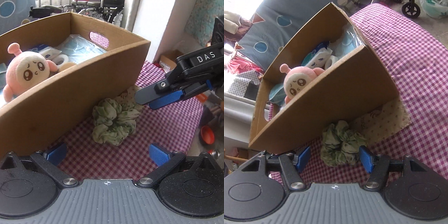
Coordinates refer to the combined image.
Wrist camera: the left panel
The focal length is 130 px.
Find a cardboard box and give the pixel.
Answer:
(56, 103)

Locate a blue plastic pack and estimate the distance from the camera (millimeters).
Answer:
(82,48), 305 millimeters

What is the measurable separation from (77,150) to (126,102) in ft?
0.437

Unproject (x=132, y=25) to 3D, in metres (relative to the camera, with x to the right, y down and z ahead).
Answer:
(0.170, -0.702, 0.881)

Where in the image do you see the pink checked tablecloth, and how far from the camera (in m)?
(159, 129), 0.235 m

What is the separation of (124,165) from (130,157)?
18 mm

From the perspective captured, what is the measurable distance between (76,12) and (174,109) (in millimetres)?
1490

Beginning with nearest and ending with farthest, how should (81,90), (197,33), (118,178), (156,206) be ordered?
1. (156,206)
2. (81,90)
3. (118,178)
4. (197,33)

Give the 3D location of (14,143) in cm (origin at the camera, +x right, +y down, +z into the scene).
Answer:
(-10.9, 3.5, 11.1)

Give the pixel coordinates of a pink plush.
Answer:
[30,70]

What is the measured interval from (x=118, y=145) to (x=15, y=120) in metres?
0.140

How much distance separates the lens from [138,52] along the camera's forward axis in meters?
0.197

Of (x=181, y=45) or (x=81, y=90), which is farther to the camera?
(x=181, y=45)

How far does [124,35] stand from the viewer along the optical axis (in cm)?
23.6

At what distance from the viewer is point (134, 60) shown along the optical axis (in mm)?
204

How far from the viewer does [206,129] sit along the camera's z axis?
2.538ft

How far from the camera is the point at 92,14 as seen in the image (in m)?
0.855

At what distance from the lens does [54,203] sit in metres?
0.040

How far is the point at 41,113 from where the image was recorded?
0.122 m

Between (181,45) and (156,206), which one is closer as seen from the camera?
(156,206)

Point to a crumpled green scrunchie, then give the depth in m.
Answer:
(114, 120), 0.206 m

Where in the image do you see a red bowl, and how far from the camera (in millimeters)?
(207, 134), 761 millimeters

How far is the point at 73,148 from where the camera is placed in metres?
0.188
